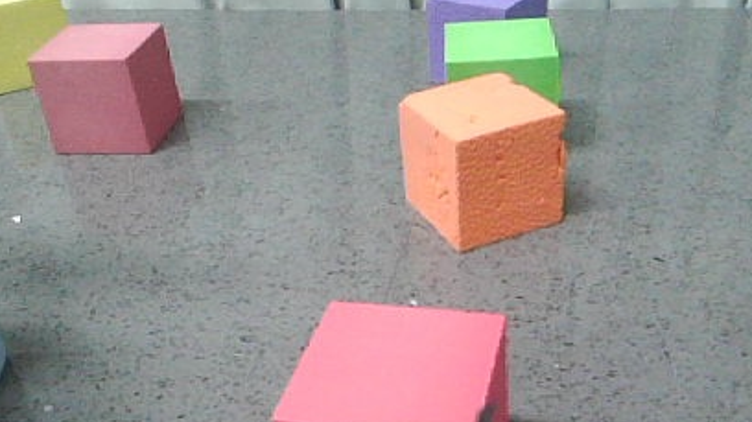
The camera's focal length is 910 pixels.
Not the length, the width: how wide is the red cube seen at [105, 87]?
1: 3.2 in
2: 2.3 in
1: 3.2 in
